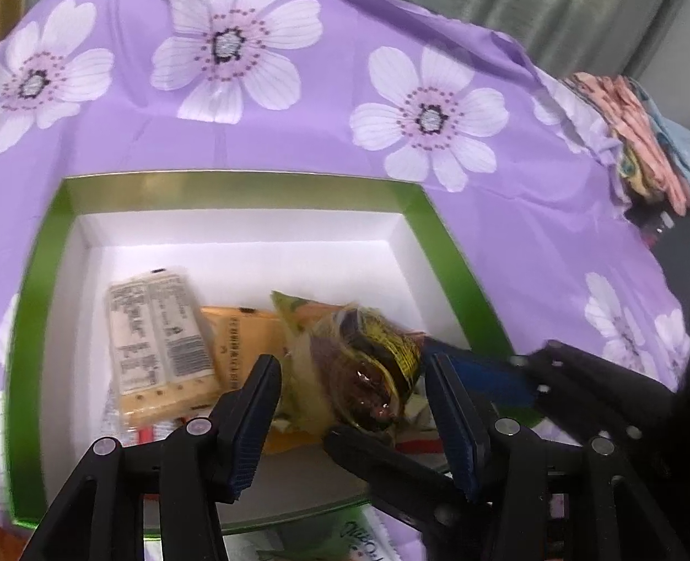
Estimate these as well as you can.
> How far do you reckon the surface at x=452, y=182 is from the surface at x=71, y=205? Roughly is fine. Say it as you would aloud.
Sixteen inches.
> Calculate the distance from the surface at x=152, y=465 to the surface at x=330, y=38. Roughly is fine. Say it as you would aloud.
Eighteen inches.
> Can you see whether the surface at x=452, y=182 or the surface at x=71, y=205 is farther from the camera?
The surface at x=452, y=182.
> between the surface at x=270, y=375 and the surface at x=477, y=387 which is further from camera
The surface at x=477, y=387.
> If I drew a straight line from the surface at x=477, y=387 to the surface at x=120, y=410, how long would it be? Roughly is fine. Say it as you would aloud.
Seven inches.
